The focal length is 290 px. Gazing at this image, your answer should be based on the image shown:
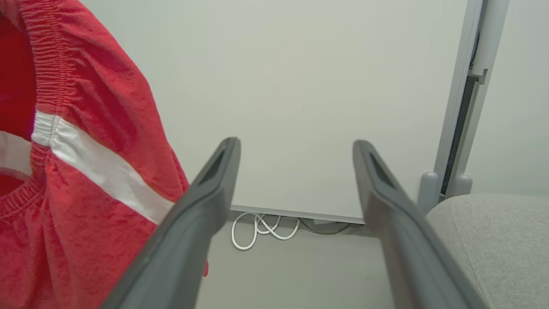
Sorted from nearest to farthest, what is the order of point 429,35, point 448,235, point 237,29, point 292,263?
point 448,235 → point 429,35 → point 237,29 → point 292,263

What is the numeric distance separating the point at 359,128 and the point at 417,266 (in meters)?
0.65

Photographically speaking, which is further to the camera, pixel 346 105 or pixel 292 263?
pixel 292 263

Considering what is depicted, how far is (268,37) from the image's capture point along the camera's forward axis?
0.64 meters

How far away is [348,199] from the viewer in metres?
0.78

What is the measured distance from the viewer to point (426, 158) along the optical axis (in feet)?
2.22

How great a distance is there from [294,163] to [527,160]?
22.20 inches

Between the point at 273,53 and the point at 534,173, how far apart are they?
2.265 feet

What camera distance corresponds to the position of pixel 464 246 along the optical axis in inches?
13.73

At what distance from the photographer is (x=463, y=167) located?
2.186 ft

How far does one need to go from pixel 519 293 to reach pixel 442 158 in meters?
0.45

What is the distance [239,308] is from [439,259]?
2.274ft

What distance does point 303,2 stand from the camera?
23.03 inches

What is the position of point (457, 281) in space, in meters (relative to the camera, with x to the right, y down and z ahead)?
(0.037, 0.026, 0.056)

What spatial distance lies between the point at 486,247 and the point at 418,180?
39.7 cm

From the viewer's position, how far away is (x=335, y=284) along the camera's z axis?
707 mm

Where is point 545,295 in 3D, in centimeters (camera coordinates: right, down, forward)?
(26.0, 13.8, 25.3)

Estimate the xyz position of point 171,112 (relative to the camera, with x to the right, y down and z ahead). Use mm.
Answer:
(-274, -113, 780)

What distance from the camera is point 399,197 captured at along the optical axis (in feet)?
0.25

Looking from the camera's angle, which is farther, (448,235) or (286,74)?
(286,74)

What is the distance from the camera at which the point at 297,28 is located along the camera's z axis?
61.2 centimetres

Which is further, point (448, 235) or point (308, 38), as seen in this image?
point (308, 38)

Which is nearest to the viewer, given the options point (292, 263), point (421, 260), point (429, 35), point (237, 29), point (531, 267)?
point (421, 260)
